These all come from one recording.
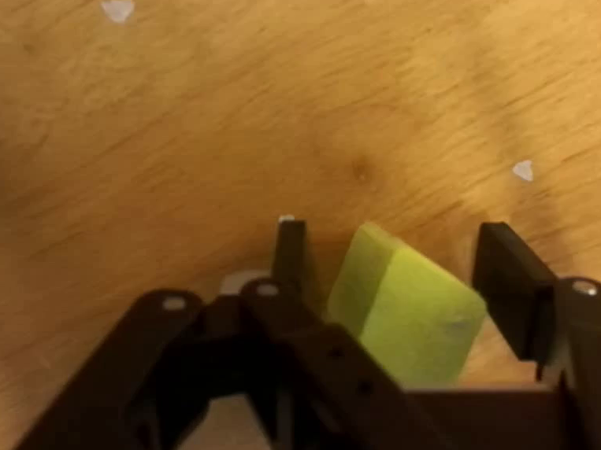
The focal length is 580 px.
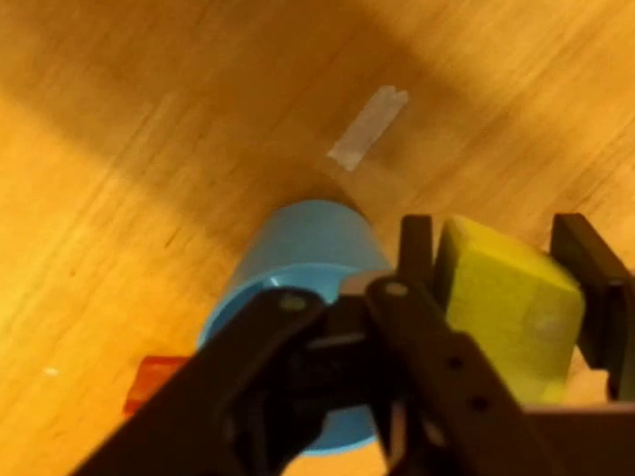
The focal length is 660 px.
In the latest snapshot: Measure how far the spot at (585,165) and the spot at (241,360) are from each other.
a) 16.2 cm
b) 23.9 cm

b

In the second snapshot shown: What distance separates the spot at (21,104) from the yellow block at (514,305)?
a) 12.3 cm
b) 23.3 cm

b

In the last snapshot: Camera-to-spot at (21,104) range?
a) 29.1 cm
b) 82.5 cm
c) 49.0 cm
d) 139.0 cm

a

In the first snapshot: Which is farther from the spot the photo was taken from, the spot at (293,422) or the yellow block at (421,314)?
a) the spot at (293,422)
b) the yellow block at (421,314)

b

